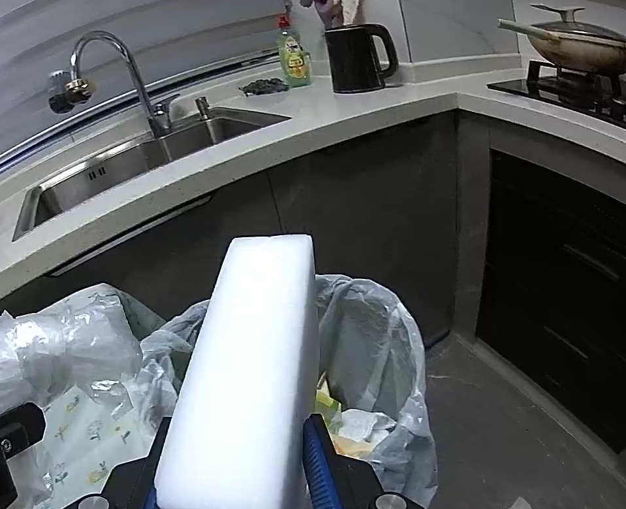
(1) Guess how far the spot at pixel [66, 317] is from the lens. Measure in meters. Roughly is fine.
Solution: It's roughly 0.15 meters from the lens.
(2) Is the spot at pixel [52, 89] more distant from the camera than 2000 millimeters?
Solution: Nope.
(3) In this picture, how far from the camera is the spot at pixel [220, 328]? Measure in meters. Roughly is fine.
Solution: The camera is 0.11 meters from the spot at pixel [220, 328].
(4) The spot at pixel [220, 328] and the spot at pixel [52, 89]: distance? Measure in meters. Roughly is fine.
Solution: Approximately 0.85 meters.
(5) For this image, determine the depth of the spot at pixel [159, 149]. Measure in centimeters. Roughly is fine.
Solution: It's roughly 99 centimeters from the lens.
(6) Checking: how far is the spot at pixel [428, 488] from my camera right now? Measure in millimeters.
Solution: Roughly 275 millimeters from the viewpoint.
